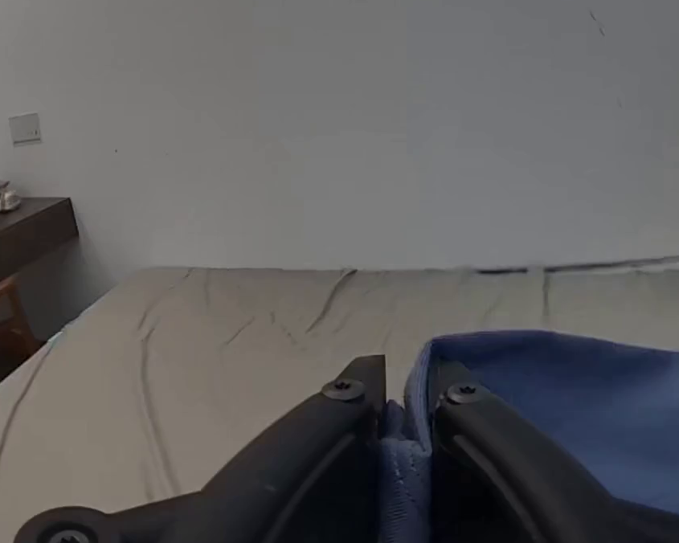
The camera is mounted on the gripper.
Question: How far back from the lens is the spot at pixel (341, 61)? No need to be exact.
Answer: about 102 centimetres

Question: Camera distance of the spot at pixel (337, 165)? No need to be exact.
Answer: about 114 centimetres

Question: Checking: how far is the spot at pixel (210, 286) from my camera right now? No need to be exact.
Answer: about 127 centimetres

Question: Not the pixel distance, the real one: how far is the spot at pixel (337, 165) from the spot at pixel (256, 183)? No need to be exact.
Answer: about 24 centimetres

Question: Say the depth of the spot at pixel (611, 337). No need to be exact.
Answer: about 83 centimetres

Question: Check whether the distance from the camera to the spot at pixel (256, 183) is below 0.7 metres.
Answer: no

